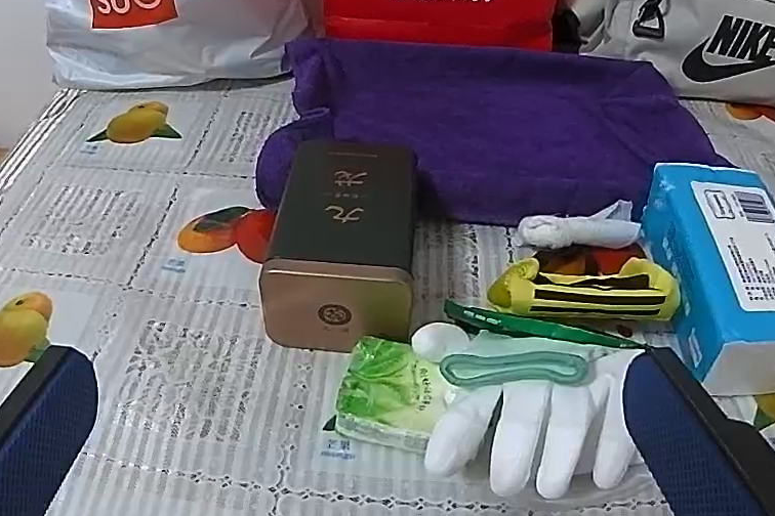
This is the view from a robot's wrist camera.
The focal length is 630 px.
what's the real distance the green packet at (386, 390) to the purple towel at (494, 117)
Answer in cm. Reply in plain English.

Taking depth into account, the green packet at (386, 390) and the purple towel at (494, 117) are 31 centimeters apart.

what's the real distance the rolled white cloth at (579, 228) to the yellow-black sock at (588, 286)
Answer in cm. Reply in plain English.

Taking depth into account, the rolled white cloth at (579, 228) and the yellow-black sock at (588, 286) are 8 centimeters apart.

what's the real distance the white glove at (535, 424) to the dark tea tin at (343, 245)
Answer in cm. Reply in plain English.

Taking depth into account, the white glove at (535, 424) and the dark tea tin at (343, 245) are 14 centimeters apart.

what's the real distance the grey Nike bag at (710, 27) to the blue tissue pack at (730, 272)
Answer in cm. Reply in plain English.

Taking depth into account, the grey Nike bag at (710, 27) and the blue tissue pack at (730, 272) are 33 centimeters apart.

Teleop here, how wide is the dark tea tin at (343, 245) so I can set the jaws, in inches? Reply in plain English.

The real width of the dark tea tin at (343, 245) is roughly 3 inches.

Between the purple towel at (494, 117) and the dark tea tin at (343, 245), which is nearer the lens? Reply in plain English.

Out of the dark tea tin at (343, 245) and the purple towel at (494, 117), closest to the camera is the dark tea tin.

